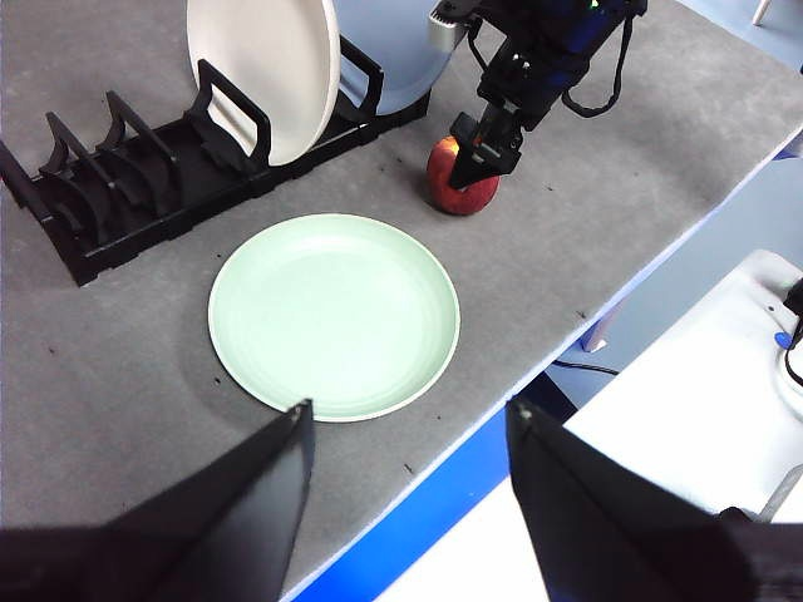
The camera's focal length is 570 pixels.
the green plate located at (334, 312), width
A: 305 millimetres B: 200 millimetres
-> B
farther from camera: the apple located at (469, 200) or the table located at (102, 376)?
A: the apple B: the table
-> A
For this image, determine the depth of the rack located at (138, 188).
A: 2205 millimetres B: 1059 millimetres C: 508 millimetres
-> C
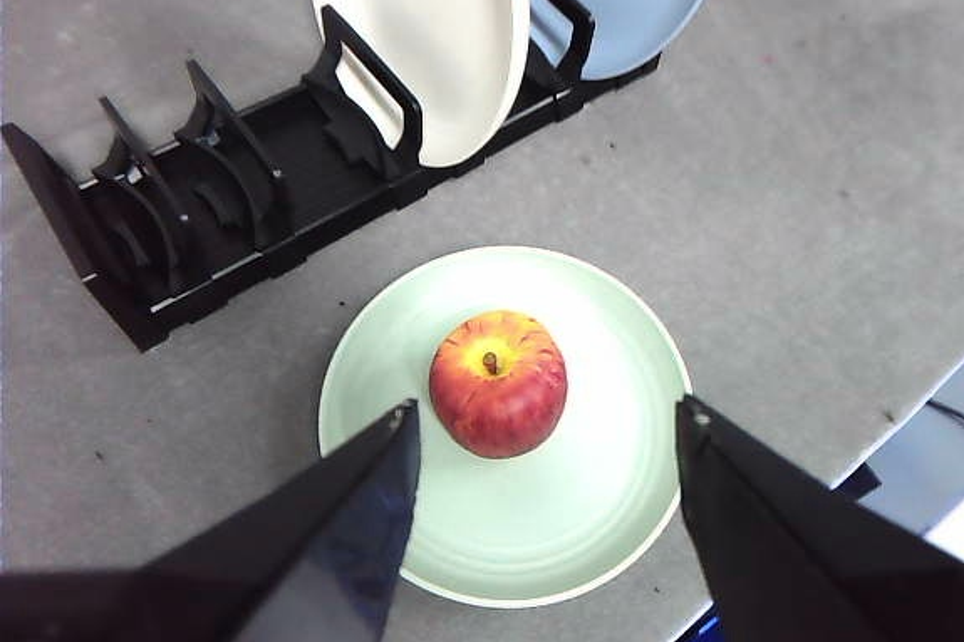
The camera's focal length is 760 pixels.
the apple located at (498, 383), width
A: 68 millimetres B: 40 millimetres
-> A
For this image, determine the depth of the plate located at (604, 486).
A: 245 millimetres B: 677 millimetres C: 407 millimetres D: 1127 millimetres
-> C
